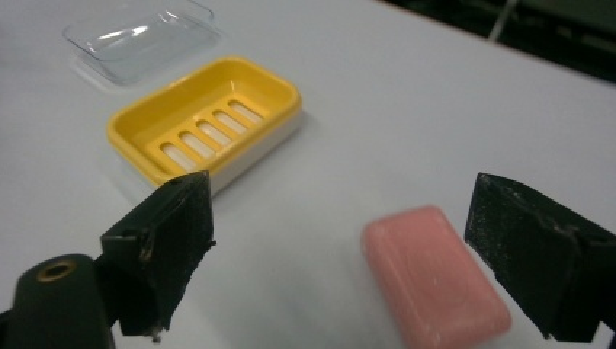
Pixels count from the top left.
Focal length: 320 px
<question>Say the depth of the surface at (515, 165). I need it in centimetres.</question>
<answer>25.9 centimetres</answer>
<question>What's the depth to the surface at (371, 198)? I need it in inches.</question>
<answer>9.2 inches</answer>
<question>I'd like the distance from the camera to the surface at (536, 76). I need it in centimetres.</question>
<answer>33.9 centimetres</answer>
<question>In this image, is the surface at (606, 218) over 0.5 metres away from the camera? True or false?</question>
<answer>false</answer>
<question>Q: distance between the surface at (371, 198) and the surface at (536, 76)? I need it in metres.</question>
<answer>0.259 metres</answer>
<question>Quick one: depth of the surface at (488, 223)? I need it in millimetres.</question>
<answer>81 millimetres</answer>
